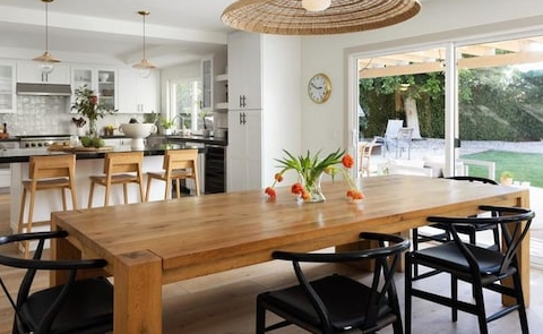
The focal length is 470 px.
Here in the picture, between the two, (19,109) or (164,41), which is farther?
(19,109)

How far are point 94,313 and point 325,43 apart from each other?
4.74 meters

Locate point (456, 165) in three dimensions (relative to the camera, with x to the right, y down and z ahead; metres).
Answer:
(1.82, -0.01, 4.63)

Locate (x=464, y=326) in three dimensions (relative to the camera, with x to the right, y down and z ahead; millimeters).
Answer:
(1113, 920, 2745)

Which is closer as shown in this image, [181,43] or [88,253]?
[88,253]

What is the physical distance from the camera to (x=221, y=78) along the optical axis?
6838 mm

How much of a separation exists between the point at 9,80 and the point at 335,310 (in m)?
7.64

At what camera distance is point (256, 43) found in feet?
19.0

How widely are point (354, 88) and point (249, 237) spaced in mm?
4032

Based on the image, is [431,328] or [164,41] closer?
[431,328]

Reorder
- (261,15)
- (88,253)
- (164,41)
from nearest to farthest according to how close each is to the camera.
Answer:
(88,253) → (261,15) → (164,41)

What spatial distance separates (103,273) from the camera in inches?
90.8

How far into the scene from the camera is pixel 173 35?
5.90 m

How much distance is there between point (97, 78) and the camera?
8.39 meters

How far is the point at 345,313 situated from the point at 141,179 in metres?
3.23

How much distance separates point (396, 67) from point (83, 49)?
5364mm

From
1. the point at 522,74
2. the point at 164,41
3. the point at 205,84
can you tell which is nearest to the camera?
the point at 522,74

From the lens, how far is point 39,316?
5.64 ft

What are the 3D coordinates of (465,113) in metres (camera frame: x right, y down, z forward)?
(1.87, -0.51, 4.52)

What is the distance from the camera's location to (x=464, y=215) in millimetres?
2691

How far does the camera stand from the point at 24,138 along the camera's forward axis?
7613 millimetres

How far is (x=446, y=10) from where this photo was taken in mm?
4486

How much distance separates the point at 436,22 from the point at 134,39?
3599mm
